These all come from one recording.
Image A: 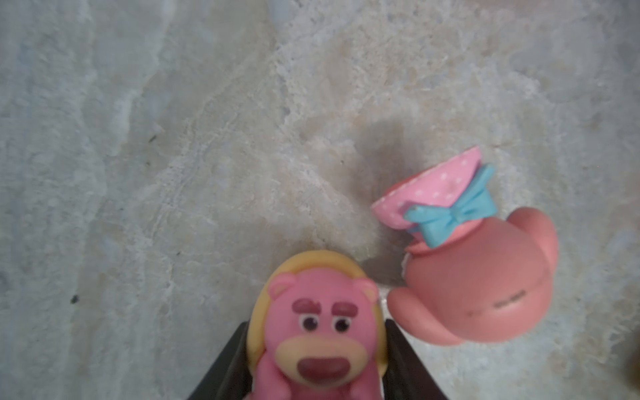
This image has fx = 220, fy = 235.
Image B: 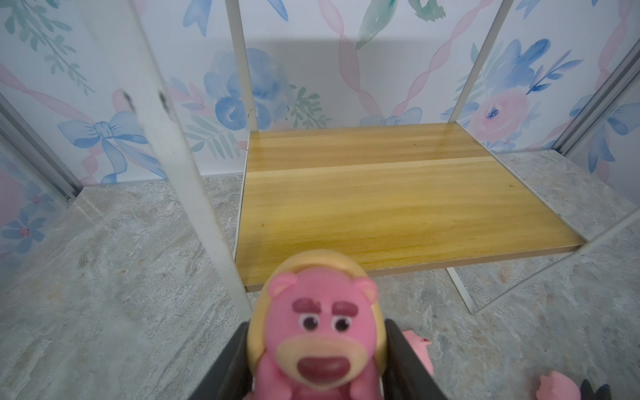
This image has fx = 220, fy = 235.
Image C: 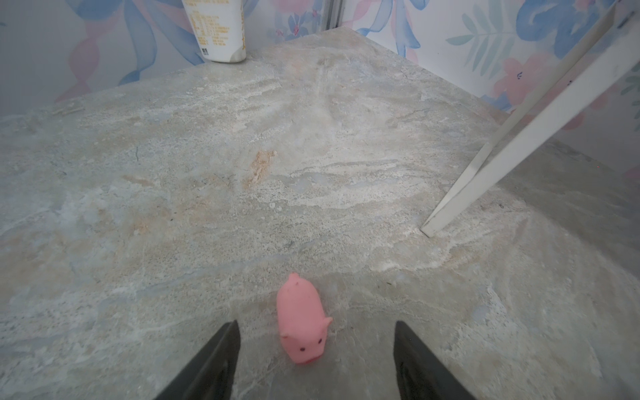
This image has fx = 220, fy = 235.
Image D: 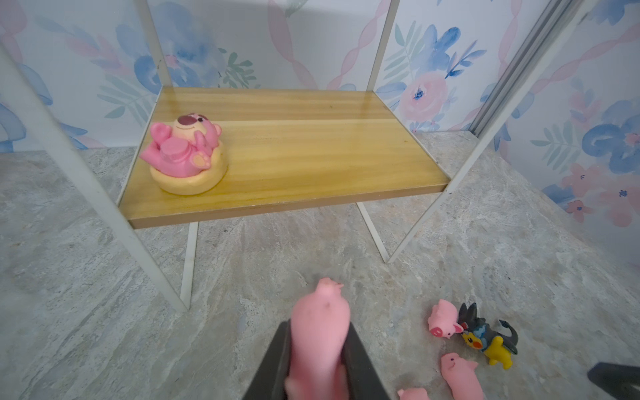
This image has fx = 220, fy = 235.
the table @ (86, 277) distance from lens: 278mm.
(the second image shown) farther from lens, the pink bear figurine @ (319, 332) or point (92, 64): Point (92, 64).
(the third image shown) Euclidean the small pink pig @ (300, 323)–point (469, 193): 146mm.
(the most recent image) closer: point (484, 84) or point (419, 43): Point (419, 43).
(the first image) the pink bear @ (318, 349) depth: 63mm.
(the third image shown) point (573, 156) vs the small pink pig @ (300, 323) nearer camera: The small pink pig @ (300, 323).
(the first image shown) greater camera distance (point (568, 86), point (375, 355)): Point (568, 86).
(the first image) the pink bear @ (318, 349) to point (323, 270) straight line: 22mm.
